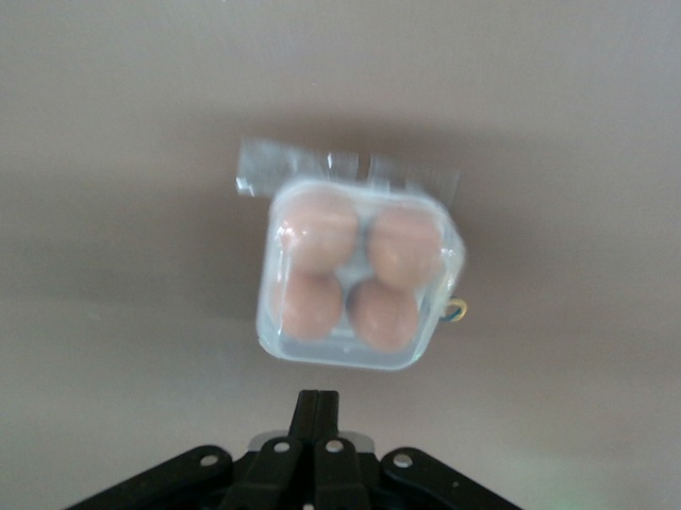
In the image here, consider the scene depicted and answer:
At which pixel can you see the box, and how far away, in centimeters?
(362, 278), 24.1 centimeters

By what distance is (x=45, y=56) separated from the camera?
0.198 meters

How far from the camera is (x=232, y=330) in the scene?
0.290 metres

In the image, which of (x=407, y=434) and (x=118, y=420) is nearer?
(x=118, y=420)

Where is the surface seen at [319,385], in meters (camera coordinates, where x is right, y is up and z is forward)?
(-0.019, -0.099, 0.323)

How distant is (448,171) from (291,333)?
0.133 m

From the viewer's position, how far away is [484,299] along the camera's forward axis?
298 millimetres

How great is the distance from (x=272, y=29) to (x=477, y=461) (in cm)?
39.7

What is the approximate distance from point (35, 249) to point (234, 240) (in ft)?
0.389

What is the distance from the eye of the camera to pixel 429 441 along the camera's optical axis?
14.61 inches

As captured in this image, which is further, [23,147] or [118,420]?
[118,420]

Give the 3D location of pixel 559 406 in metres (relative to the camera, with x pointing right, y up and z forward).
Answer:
(0.191, -0.131, 0.364)

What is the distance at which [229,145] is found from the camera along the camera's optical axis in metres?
0.227

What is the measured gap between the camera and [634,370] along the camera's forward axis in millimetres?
350

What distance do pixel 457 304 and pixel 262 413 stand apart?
0.178 metres

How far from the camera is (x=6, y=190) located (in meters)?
0.228

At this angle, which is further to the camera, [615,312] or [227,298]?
[615,312]

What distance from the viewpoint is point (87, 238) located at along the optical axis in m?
0.246
